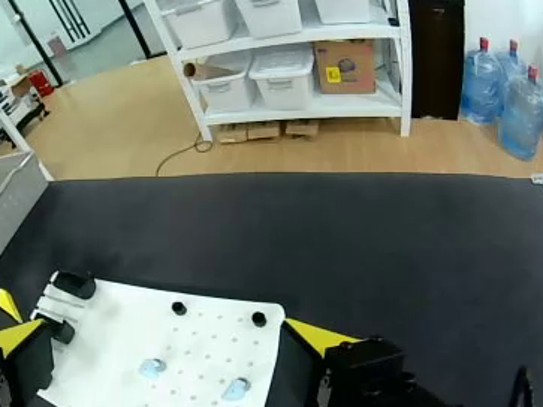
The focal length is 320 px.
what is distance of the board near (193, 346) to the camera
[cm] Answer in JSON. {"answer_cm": 25.8}
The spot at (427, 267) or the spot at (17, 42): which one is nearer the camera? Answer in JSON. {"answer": "spot at (427, 267)"}
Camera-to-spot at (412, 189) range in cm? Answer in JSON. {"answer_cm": 35.4}
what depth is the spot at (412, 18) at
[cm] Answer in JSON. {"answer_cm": 131.3}
